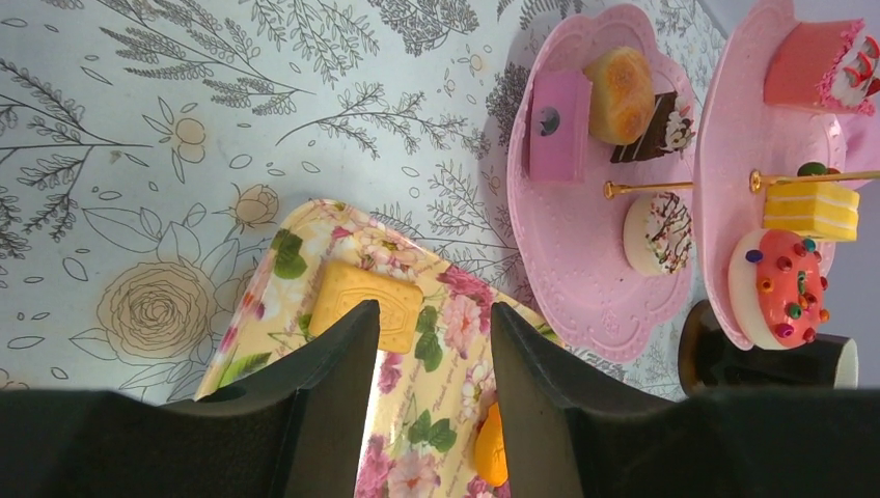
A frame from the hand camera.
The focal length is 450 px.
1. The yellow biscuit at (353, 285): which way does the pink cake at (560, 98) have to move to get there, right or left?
Left
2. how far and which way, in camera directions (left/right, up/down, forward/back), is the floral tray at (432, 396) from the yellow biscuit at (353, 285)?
4 centimetres to the right, 7 centimetres down and 4 centimetres forward
